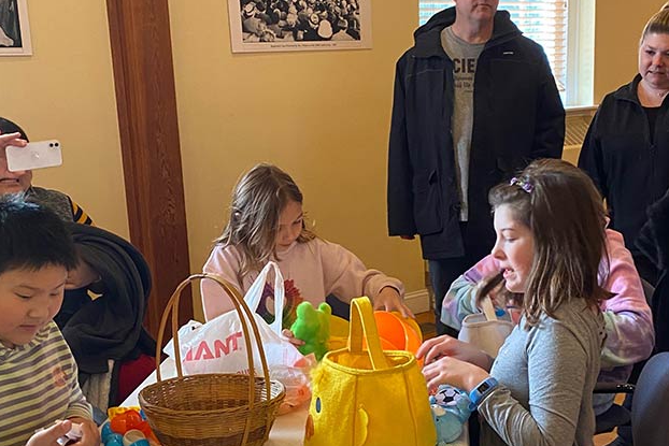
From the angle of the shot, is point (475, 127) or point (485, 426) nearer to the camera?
point (485, 426)

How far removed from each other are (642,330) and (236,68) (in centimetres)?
210

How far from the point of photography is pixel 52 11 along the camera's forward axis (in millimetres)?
2816

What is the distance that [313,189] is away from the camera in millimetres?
3624

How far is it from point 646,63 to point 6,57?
2.31m

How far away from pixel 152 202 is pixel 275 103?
0.76m

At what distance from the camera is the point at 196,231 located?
3.28 meters

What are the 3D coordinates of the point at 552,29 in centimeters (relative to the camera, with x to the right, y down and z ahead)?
(126, -112, 441)

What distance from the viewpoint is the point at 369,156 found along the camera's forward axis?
149 inches

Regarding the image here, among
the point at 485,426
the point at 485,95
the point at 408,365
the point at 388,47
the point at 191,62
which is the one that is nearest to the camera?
the point at 408,365

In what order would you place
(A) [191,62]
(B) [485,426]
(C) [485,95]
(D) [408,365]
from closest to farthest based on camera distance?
(D) [408,365]
(B) [485,426]
(C) [485,95]
(A) [191,62]

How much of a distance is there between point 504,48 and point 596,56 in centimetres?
203

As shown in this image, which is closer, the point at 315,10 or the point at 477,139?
the point at 477,139

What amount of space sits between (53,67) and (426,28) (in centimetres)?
140

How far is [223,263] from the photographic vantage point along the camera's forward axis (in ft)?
6.89

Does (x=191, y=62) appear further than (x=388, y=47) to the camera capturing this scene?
No

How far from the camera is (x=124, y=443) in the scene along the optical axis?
1280 millimetres

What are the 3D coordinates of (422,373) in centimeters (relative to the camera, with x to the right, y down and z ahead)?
(15, 25, 126)

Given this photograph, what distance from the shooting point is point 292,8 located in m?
3.42

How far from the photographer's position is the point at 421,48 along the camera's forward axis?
2715 mm

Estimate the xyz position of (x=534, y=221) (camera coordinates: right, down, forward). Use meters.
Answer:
(0.37, 0.00, 1.39)

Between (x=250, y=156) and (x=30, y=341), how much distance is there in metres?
2.19

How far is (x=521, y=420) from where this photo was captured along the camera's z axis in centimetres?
128
